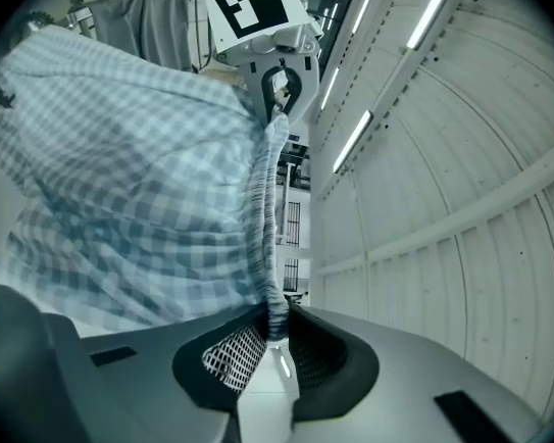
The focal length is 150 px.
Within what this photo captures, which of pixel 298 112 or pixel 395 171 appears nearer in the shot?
pixel 298 112

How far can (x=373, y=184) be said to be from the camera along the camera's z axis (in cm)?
199.6

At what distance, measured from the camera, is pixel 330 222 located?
3.314m

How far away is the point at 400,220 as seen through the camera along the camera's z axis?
56.91 inches

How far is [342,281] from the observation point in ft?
7.834

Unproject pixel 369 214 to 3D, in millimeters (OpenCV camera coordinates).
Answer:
(1336, -108, 2009)

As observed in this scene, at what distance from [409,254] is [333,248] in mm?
1741

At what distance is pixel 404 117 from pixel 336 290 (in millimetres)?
2857

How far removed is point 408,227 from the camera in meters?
1.322

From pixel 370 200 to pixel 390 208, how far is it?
1.386 ft

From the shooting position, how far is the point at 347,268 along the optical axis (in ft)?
7.242

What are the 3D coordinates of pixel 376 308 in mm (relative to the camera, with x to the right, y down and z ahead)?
(1214, 1047, 1491)

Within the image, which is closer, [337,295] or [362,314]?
[362,314]

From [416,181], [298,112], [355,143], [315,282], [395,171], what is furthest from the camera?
[315,282]

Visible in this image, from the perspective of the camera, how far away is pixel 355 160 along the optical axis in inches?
100.31

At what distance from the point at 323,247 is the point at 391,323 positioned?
2230 mm

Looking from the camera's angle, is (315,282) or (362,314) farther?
(315,282)

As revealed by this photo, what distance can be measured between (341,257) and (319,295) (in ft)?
3.332

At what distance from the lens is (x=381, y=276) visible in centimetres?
157.8

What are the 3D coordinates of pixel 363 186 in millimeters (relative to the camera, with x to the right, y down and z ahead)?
(1377, -575, 2232)

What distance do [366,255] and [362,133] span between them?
169.3 centimetres

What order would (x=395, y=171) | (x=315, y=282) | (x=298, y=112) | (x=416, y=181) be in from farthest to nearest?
1. (x=315, y=282)
2. (x=395, y=171)
3. (x=416, y=181)
4. (x=298, y=112)

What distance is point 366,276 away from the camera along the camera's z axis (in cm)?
181.7
